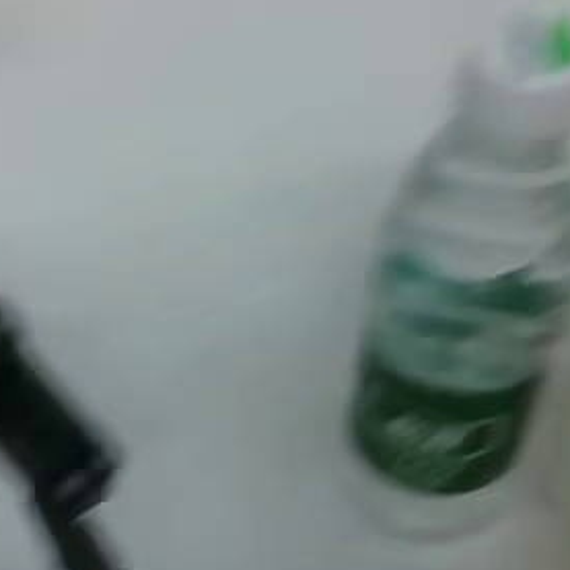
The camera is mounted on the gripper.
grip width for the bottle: 5.7 centimetres
